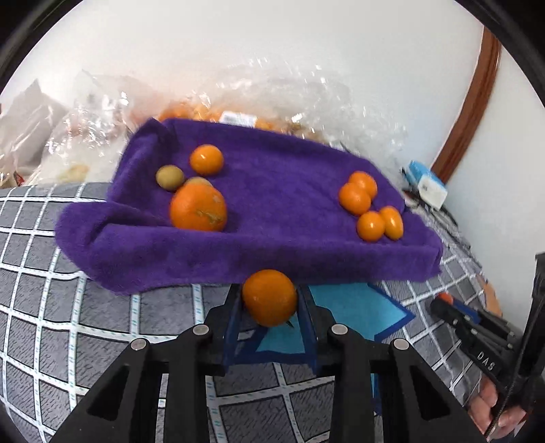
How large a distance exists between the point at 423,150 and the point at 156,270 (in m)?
0.71

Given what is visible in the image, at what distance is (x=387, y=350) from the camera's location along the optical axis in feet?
0.21

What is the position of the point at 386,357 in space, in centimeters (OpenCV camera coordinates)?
(4.5, 4.7, 6.1)

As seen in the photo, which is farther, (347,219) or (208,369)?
(347,219)

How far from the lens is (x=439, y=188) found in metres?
0.37

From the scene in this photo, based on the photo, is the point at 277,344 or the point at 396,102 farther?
the point at 396,102

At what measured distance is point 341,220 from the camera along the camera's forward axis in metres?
0.22

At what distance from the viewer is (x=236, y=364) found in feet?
0.34

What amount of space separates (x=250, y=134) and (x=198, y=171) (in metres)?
0.11

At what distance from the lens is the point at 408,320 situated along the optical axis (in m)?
0.16

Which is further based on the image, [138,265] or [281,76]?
[281,76]

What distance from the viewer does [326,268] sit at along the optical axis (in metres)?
0.15

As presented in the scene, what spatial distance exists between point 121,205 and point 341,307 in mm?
169

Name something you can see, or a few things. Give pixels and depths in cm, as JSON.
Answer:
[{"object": "loose orange", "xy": [269, 296], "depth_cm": 10.4}, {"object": "purple towel", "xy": [279, 239], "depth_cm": 12.8}]

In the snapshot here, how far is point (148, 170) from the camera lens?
0.516 ft

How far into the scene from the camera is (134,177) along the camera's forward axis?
0.450ft

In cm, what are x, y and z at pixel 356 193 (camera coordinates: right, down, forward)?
(9.6, -4.7, 21.5)

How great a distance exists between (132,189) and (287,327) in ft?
0.49
